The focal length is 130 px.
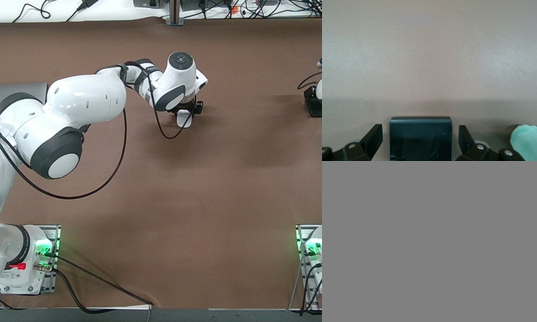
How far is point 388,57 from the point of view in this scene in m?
0.163

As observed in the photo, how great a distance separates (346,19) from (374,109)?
0.120 meters

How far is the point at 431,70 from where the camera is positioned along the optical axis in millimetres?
164

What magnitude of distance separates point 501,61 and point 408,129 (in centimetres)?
14.2

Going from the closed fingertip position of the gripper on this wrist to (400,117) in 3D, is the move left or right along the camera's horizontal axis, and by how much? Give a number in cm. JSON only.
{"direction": "left", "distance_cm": 2.6}

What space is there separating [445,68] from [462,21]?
0.065 m

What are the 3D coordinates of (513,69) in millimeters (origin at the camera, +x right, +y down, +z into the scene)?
(107, -15, 166)

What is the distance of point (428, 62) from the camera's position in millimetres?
164

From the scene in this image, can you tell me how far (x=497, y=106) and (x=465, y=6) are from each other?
0.444 ft

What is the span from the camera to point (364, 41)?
16.3cm

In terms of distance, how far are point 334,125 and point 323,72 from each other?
68mm

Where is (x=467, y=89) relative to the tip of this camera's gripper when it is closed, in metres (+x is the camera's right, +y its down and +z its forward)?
(0.057, -0.049, 0.000)

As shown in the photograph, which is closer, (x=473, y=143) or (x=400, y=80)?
(x=473, y=143)

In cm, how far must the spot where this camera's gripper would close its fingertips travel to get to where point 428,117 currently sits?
1.9

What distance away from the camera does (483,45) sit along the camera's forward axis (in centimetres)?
16.6

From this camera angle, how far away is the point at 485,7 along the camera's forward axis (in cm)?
16.7

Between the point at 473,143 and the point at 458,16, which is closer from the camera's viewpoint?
the point at 473,143

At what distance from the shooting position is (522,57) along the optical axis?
16.6cm

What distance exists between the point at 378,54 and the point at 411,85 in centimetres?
5.6

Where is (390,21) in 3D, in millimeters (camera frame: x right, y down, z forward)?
(-51, -76, 164)

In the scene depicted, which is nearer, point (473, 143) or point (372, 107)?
point (473, 143)

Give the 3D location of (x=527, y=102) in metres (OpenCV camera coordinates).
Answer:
(0.124, 0.027, 0.165)

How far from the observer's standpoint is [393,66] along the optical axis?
163 mm

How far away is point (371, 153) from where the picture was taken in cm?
12.2

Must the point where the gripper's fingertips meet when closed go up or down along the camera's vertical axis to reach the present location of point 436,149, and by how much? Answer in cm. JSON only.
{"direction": "down", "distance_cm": 1.9}
